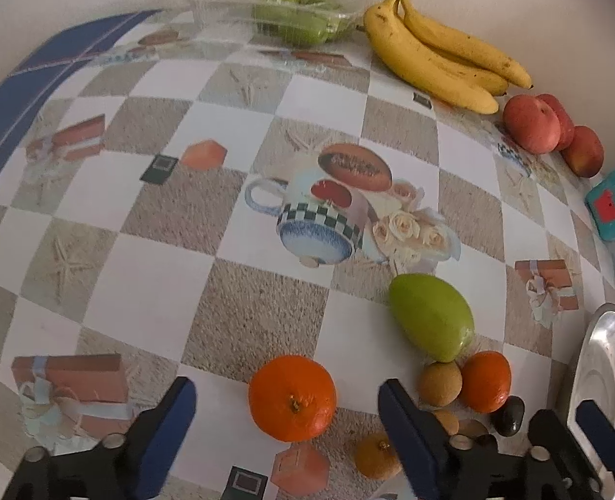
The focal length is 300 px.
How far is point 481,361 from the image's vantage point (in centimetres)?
13.8

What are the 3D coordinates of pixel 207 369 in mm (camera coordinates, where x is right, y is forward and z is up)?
(-50, 136, -60)

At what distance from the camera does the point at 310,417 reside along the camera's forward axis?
0.108 metres

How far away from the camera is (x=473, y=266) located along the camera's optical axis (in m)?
0.188

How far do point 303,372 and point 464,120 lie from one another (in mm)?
288

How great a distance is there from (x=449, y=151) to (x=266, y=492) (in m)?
0.278

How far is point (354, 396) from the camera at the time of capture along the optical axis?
142 millimetres

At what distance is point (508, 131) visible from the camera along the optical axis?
0.912 feet

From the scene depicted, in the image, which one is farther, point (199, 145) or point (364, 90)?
point (364, 90)

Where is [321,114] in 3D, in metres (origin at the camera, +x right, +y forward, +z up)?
(0.013, 0.219, 0.108)

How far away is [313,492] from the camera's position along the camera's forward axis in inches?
4.56

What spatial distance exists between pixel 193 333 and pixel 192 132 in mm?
143

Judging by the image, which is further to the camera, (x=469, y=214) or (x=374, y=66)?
(x=374, y=66)

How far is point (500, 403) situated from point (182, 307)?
0.189 metres

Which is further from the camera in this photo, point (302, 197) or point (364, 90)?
point (364, 90)

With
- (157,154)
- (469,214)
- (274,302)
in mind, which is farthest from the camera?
(469,214)

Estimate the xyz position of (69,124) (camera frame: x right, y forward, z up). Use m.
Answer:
(-0.205, 0.188, 0.126)

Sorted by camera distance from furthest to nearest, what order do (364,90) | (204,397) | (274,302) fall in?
1. (364,90)
2. (274,302)
3. (204,397)

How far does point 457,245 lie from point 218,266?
15.7 cm

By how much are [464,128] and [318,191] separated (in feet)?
0.600

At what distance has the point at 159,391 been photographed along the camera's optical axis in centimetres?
12.6

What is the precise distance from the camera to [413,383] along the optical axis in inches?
5.87

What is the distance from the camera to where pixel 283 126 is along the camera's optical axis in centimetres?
20.8
